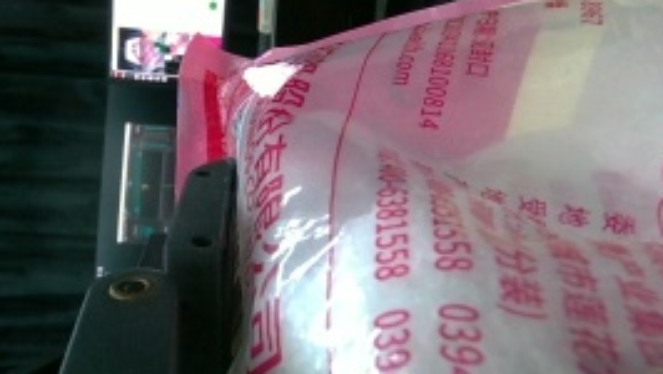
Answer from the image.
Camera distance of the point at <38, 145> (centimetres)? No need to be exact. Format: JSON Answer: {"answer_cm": 209}
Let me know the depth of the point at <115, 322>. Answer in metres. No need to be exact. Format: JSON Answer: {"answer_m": 0.07}
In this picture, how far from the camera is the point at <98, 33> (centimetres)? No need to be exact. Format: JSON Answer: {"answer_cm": 213}
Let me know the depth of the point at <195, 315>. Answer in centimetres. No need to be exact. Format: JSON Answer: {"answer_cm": 8}
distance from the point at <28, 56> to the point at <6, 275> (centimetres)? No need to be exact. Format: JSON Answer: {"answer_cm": 90}
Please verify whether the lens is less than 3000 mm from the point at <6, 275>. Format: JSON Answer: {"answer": true}
